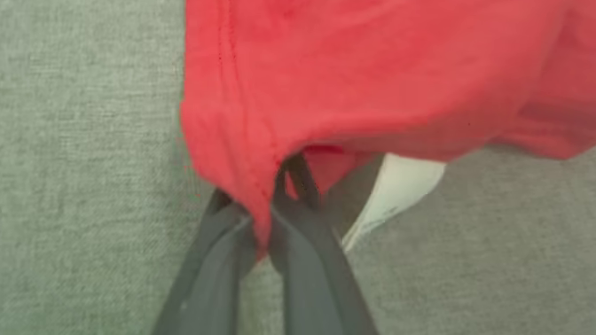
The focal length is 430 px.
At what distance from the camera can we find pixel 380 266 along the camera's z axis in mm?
135

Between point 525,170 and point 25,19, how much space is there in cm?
19.6

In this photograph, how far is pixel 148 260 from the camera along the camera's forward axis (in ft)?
0.387

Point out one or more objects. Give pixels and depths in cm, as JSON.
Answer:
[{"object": "garment", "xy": [400, 36], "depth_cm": 13.7}]

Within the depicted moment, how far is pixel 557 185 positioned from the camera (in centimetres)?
16.9

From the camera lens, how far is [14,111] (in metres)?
0.128

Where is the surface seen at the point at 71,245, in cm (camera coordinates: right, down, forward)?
(-6.2, 2.1, 11.5)

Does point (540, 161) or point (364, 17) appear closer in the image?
point (364, 17)

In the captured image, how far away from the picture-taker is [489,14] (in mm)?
134

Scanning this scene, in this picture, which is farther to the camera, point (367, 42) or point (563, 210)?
point (563, 210)

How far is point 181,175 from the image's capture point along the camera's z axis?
0.131 m

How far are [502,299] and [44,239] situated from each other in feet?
0.449

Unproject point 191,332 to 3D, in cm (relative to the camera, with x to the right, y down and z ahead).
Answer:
(-1.5, 2.4, 6.3)

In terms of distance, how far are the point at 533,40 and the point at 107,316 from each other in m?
0.141

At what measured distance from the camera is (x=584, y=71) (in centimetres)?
15.8

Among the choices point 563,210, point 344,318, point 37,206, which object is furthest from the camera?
point 563,210

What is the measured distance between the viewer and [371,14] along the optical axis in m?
0.146

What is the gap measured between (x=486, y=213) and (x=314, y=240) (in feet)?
0.321
